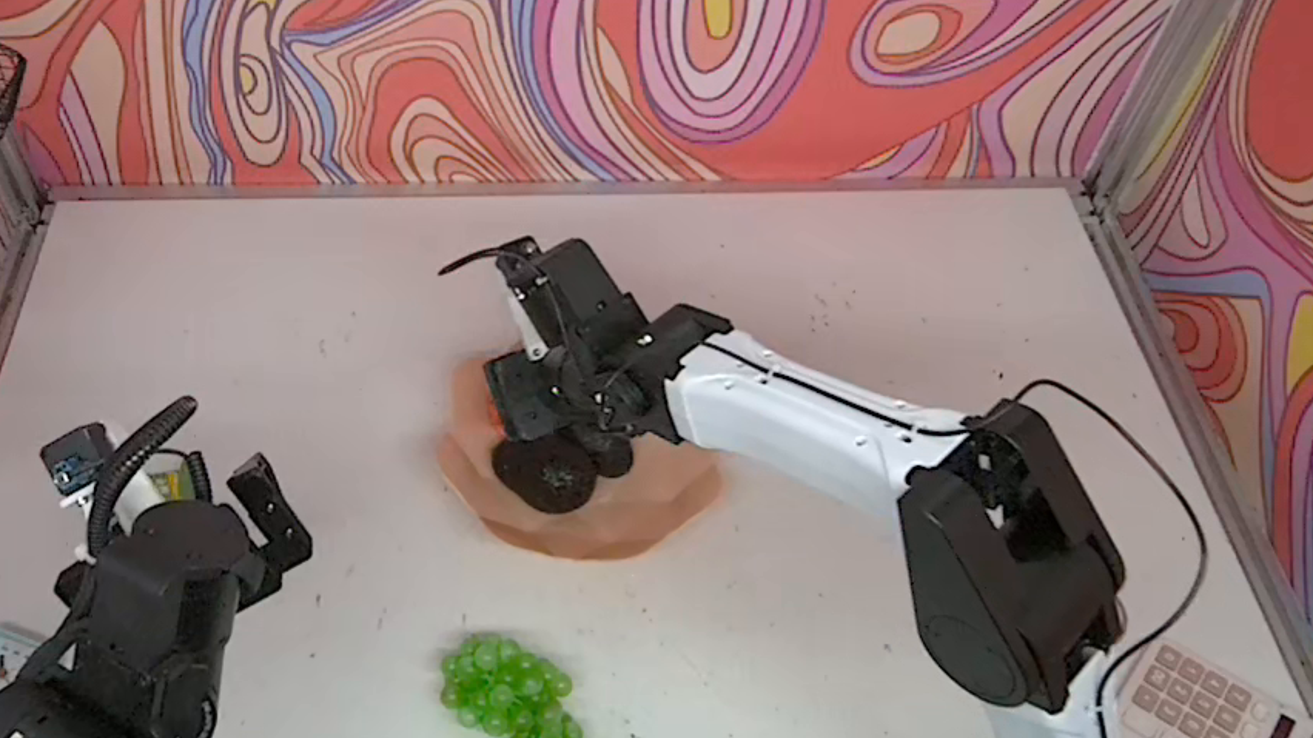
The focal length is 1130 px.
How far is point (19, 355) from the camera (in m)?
1.105
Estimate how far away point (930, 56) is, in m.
1.160
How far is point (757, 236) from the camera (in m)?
1.216
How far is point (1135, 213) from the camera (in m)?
1.252
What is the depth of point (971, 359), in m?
1.123
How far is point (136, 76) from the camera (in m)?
1.158
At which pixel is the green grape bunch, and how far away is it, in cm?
(496, 686), 83.5 cm
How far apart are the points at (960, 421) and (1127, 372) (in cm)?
63.6
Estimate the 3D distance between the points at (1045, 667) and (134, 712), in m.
0.437
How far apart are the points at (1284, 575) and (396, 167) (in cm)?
94.0
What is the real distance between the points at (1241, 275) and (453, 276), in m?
0.772
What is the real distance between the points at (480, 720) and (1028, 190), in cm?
87.1
